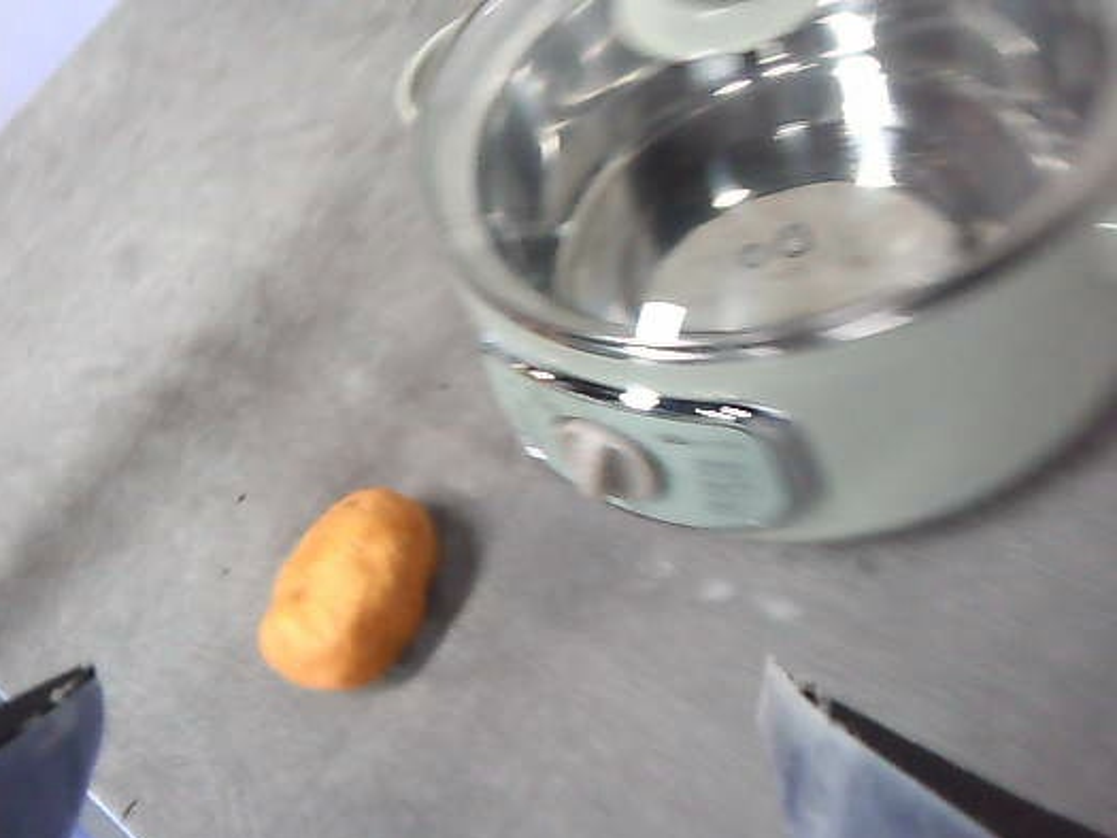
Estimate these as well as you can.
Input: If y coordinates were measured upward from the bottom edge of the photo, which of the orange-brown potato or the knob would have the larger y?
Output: the knob
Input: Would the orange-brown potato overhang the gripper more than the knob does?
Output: yes
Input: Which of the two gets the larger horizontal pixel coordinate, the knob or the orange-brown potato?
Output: the knob
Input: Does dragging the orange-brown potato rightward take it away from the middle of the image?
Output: no
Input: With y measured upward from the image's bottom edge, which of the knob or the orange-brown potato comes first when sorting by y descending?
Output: the knob
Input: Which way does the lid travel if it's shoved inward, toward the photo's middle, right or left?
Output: left
